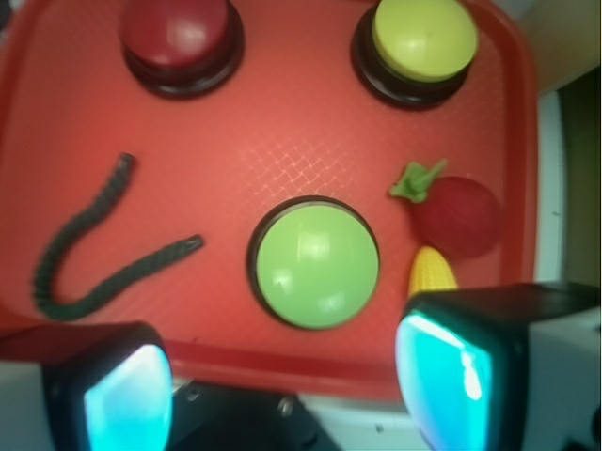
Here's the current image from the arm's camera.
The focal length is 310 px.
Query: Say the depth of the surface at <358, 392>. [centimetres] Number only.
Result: 19.2
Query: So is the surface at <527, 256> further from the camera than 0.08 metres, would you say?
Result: yep
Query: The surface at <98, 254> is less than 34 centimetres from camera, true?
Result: yep
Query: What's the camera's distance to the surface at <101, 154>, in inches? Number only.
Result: 8.4
